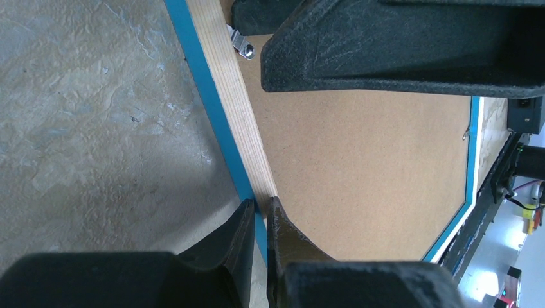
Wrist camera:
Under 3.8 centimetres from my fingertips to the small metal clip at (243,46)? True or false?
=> false
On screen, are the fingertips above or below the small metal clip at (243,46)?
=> below
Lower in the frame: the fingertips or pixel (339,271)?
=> pixel (339,271)
